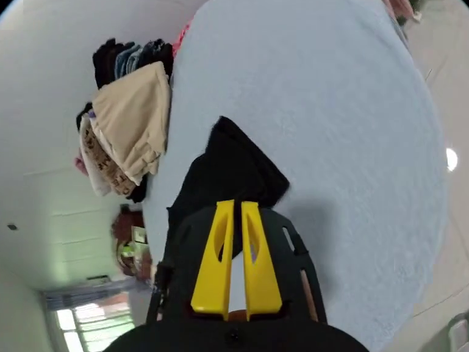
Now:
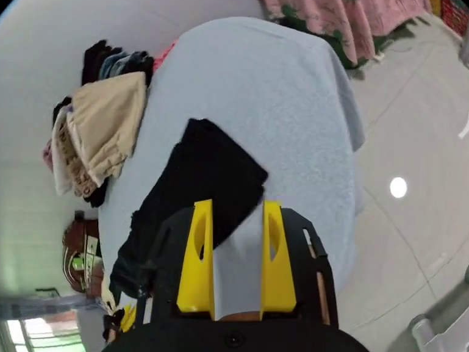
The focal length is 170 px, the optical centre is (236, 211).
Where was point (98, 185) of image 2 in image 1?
[136, 183]
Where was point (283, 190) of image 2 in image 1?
[353, 216]
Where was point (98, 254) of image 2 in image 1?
[146, 242]
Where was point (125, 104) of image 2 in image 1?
[148, 99]
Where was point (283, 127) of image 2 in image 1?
[352, 123]
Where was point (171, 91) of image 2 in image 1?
[194, 77]
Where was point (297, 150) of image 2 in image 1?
[375, 161]
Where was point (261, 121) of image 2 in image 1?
[319, 111]
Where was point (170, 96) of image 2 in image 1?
[194, 83]
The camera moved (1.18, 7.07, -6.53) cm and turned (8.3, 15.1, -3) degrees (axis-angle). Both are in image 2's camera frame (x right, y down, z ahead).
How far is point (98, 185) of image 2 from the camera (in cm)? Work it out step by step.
In image 1: (136, 183)
Lens distortion: too large to triangulate
Depth ~ 76.5 cm
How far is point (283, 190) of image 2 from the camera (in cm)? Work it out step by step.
In image 1: (353, 216)
Lens distortion: too large to triangulate
Depth ~ 26.1 cm
